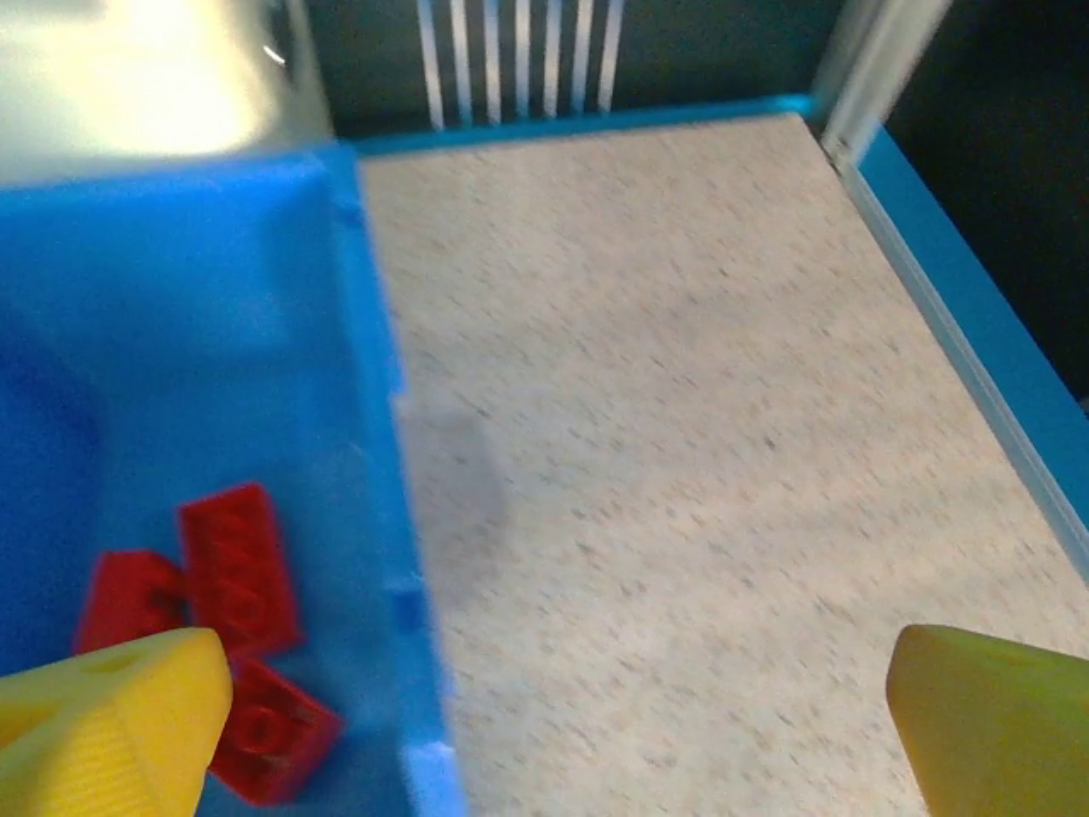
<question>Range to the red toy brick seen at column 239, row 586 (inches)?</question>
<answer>9.6 inches</answer>
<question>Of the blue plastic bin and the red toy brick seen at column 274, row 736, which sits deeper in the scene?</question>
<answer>the blue plastic bin</answer>
